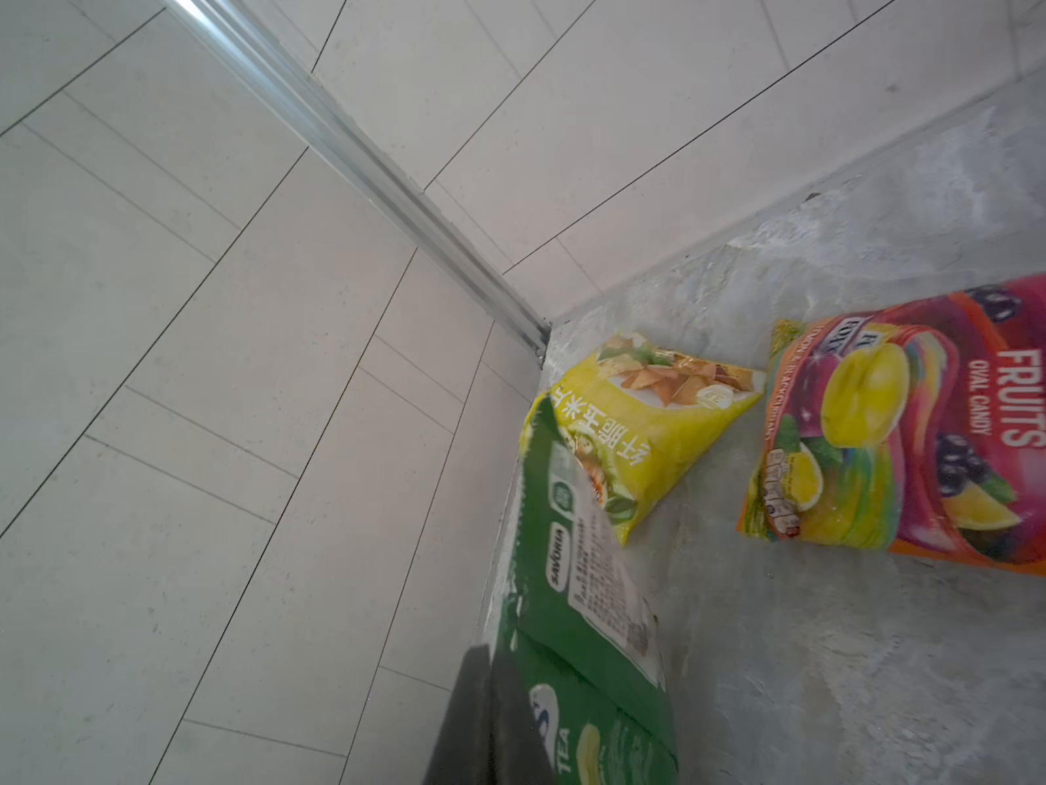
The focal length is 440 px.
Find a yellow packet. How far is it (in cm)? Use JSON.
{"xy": [644, 404], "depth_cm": 27.2}
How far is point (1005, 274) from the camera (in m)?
0.210
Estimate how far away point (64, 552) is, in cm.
24.6
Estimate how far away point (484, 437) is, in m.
0.469
